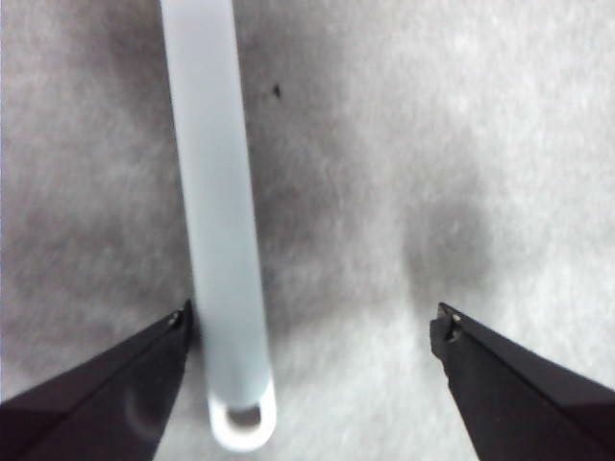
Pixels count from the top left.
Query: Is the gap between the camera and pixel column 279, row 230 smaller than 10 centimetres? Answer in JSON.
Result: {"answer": false}
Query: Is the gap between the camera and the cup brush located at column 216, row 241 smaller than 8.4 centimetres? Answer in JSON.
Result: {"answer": false}
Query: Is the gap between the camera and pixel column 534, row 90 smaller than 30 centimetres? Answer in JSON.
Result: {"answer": true}
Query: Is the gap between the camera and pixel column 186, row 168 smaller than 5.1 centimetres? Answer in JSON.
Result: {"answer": false}
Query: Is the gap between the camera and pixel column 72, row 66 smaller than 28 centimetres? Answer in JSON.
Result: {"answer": true}
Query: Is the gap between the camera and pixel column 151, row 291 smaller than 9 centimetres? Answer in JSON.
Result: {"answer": false}
